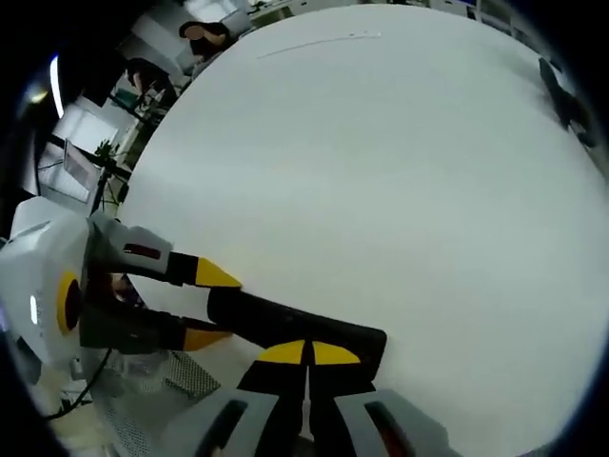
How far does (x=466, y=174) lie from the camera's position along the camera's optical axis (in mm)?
115

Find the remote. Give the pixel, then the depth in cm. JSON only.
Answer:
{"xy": [295, 324], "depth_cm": 13.5}

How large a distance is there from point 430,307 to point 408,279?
25 mm

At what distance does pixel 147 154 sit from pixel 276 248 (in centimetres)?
60.8

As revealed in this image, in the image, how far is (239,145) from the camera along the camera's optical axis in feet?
0.726

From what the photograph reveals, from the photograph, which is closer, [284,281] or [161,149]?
[284,281]

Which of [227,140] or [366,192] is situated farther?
[227,140]

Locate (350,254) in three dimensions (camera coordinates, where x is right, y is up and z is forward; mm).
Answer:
(31, -7, 140)

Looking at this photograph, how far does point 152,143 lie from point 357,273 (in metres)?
0.712

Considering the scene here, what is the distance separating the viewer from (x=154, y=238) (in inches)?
4.25

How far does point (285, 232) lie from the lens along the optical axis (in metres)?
0.165

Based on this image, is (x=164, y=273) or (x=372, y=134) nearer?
(x=164, y=273)

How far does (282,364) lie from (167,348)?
0.340 feet

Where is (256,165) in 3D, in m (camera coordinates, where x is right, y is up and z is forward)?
(-0.054, 0.086, 0.199)

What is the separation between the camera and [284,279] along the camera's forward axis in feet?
0.512

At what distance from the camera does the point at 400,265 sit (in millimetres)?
125

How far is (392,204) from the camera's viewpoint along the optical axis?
13.6 centimetres

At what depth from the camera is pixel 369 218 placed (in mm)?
140
